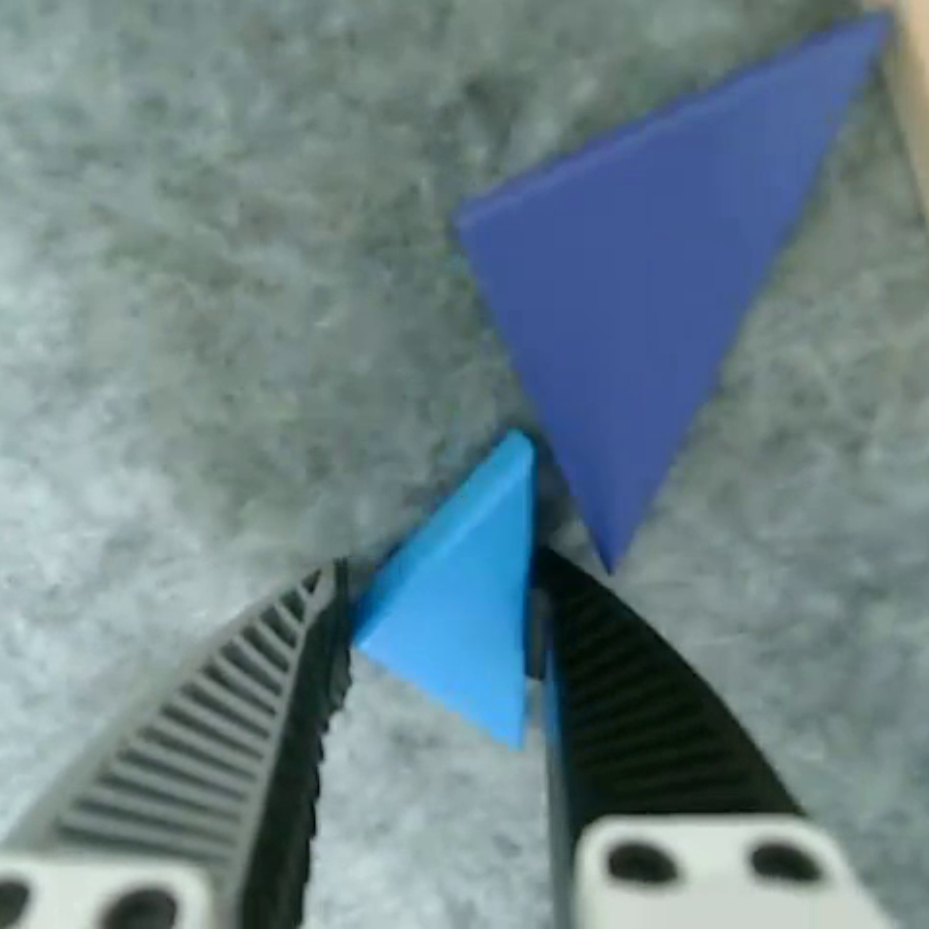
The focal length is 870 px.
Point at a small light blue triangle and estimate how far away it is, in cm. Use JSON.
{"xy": [461, 602], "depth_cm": 11.4}
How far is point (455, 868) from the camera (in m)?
0.139
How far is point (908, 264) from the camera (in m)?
0.100
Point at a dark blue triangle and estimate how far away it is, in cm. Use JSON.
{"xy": [655, 291], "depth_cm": 9.9}
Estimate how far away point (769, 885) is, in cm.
7.3
